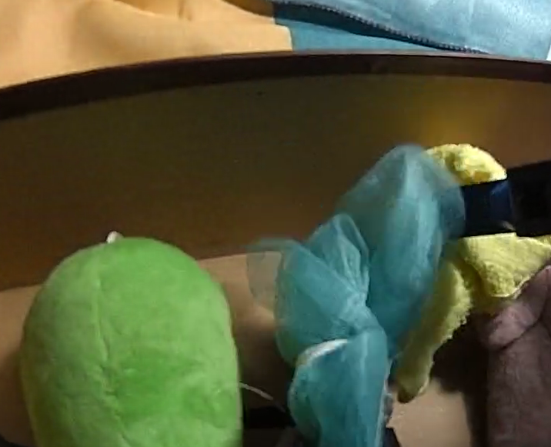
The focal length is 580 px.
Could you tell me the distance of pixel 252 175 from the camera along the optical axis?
235mm

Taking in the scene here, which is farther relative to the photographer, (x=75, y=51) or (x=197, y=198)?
(x=75, y=51)

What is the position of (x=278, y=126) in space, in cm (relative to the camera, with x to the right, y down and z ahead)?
(0.1, -3.7, 21.8)

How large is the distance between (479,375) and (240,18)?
0.270m

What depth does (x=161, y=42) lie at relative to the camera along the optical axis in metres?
0.328

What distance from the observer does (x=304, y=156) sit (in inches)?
9.18

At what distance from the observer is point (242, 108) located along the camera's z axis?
0.208 m

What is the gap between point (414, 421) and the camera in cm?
22.4

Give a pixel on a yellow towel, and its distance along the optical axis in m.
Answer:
(478, 267), 0.188 m

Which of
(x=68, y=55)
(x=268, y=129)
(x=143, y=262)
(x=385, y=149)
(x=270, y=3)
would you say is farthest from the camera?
(x=270, y=3)

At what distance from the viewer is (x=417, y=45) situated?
36.1cm

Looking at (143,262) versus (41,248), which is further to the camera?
(41,248)

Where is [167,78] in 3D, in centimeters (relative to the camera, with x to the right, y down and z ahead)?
(-3.8, -5.0, 19.1)

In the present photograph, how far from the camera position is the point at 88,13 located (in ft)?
1.064

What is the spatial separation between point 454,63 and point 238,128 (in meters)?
0.087

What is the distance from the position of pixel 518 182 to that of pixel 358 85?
97 millimetres

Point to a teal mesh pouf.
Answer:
(366, 282)

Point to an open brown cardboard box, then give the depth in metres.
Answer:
[258, 75], 0.200 metres

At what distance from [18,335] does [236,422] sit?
4.72 inches

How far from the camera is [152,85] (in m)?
0.191

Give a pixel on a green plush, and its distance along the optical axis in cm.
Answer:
(131, 359), 15.9 cm
